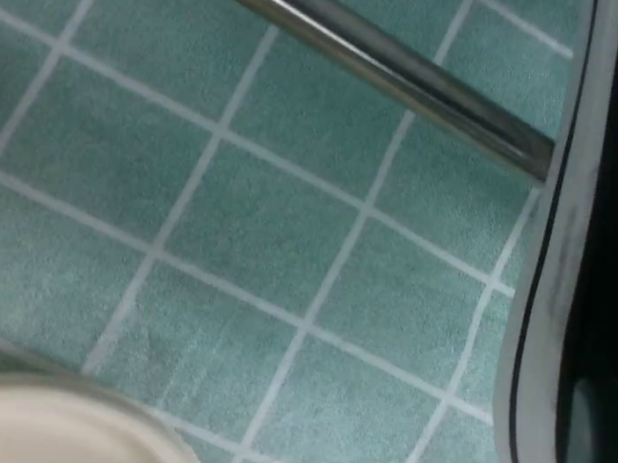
Calculate the distance from the spot at pixel column 160, row 333 to the spot at pixel column 414, row 61. (in centimeters)

10.7

Estimate the camera's range to the spot at pixel column 419, row 335. (in centimeters)

23.1

Compute the depth of the spot at pixel column 498, row 184 in camera coordinates. (in centimeters)

23.8

